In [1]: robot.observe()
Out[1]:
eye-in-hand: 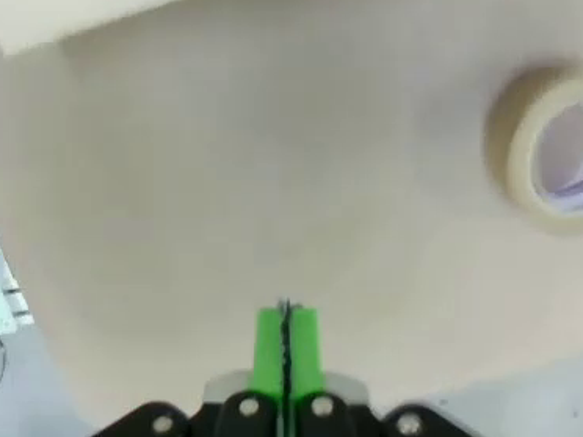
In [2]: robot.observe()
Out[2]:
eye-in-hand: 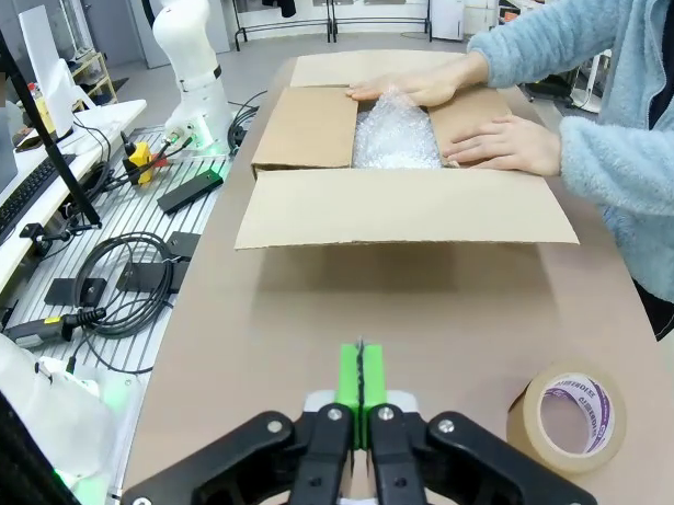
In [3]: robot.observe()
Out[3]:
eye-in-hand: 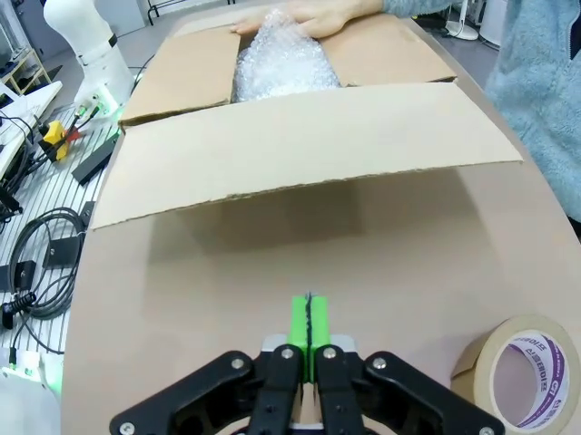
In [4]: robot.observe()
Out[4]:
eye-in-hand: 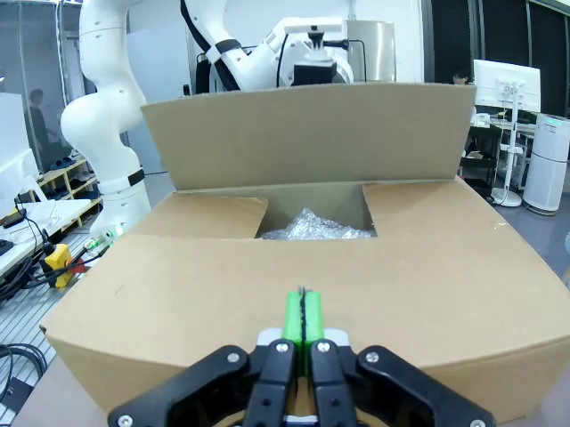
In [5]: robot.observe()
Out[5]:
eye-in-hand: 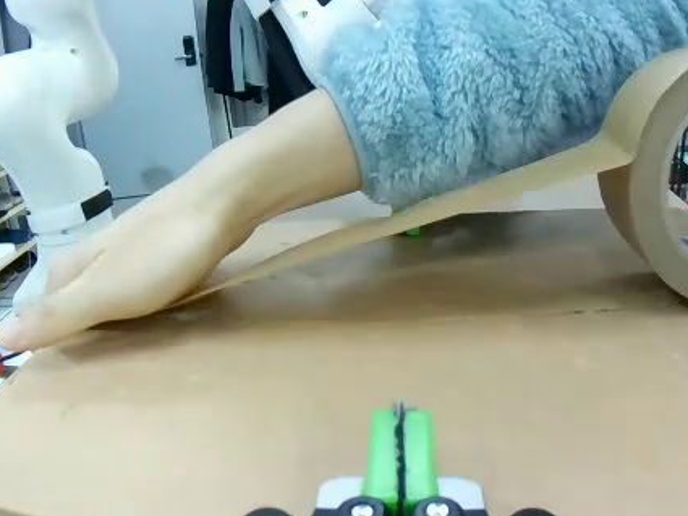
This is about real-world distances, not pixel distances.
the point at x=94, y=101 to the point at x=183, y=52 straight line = 264.5cm
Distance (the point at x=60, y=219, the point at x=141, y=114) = 281.7cm
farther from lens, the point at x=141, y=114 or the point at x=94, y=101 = the point at x=141, y=114
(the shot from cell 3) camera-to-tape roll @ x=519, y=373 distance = 19.6cm
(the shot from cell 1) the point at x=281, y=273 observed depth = 41.7cm
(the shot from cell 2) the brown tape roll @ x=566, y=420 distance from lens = 30.1cm
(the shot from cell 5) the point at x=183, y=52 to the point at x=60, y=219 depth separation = 241.3cm
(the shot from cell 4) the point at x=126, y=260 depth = 22.9cm
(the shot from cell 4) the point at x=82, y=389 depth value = 24.2cm
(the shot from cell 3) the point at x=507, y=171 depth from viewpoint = 30.5cm
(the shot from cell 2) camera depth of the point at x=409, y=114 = 49.4cm
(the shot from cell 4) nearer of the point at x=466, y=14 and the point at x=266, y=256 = the point at x=266, y=256
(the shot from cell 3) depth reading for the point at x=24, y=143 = 76.5cm
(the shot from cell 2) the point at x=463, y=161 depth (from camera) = 42.5cm
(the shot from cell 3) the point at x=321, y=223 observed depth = 32.3cm
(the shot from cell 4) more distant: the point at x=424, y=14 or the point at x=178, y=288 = the point at x=424, y=14
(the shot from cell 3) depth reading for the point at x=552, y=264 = 23.9cm
